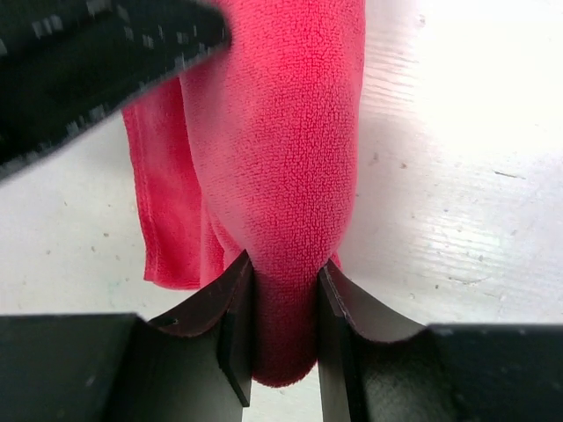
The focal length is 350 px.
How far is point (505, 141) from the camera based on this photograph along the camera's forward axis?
0.532ft

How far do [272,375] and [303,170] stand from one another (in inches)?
2.85

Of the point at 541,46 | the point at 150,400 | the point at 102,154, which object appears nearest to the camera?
the point at 150,400

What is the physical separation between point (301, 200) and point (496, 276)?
5.10 inches

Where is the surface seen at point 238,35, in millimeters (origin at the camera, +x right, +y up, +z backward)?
(-16, 58, -110)

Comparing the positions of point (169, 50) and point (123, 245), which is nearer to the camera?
point (169, 50)

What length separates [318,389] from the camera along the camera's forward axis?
0.716 feet

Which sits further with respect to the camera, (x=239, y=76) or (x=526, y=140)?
(x=526, y=140)

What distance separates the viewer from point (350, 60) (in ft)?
0.385

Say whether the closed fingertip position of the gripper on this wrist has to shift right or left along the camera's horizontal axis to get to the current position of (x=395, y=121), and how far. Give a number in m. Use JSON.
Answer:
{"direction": "right", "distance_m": 0.054}

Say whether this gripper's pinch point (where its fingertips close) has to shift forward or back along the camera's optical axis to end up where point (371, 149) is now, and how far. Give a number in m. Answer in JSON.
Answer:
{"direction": "forward", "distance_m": 0.026}

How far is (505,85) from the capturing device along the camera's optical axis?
0.156m

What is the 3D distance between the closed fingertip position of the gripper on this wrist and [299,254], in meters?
0.036

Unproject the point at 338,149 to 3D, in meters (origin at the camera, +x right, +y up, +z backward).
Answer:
(0.016, 0.022, -0.114)

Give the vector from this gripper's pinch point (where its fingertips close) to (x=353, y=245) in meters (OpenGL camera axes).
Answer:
(0.037, 0.002, -0.040)

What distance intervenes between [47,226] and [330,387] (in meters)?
0.226

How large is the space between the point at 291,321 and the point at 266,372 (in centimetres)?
2.1

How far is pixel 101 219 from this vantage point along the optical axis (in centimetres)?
21.8

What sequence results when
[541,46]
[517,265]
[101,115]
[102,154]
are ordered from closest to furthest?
[101,115], [541,46], [517,265], [102,154]

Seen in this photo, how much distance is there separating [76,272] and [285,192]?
193mm

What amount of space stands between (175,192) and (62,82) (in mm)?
100

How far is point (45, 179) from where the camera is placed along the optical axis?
0.219 metres

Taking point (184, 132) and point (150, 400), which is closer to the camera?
point (150, 400)

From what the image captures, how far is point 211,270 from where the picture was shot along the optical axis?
6.70 inches

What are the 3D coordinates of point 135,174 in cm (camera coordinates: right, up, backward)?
(-8.6, 2.4, -19.3)

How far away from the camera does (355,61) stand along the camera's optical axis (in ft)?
0.401

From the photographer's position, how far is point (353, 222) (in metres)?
0.186
